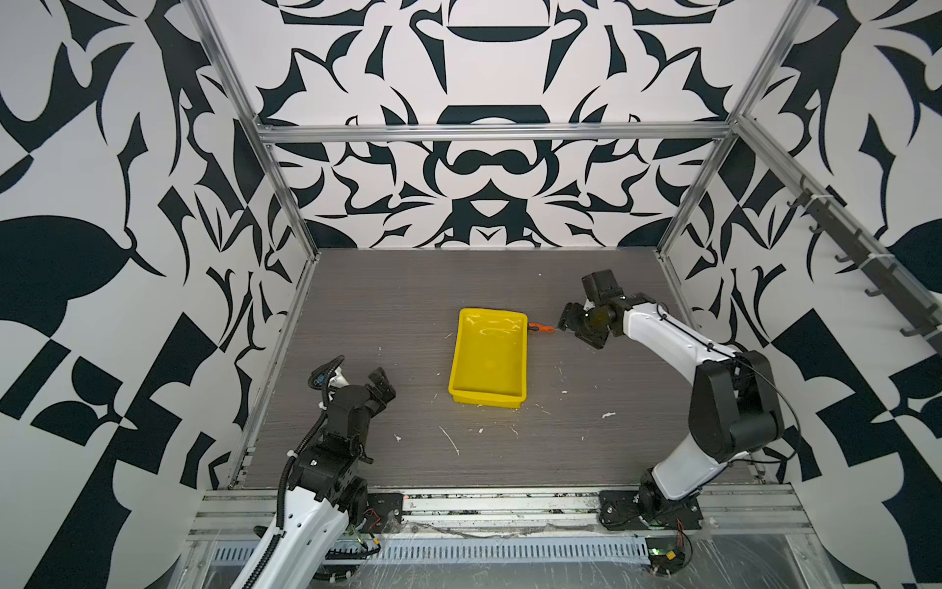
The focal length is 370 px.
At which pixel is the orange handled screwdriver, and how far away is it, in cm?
(533, 327), 101.5 cm
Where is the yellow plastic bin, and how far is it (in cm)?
(489, 359), 98.8 cm
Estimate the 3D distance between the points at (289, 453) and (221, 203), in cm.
59.5
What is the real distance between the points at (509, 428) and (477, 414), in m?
0.083
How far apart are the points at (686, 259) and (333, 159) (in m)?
1.087
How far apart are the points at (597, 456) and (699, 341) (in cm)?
41.9
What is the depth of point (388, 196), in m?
1.129
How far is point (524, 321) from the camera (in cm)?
97.3
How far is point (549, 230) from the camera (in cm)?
123.1
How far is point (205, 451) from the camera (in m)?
0.785
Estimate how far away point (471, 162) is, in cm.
104.4
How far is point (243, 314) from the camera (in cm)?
92.9
